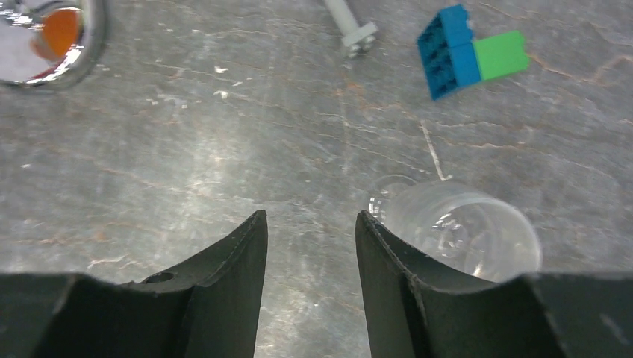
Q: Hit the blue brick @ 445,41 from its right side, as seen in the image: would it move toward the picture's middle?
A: yes
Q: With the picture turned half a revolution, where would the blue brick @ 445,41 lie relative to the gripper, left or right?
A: left
